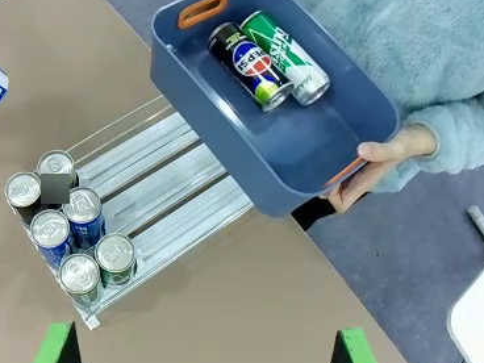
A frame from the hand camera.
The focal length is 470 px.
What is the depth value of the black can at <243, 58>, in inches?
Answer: Maybe 22.5 inches.
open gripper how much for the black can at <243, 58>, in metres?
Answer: I'd estimate 0.049 metres.
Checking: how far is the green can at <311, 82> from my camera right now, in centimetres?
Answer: Its depth is about 56.7 centimetres.
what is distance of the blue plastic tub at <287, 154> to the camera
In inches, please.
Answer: 23.3 inches from the camera.
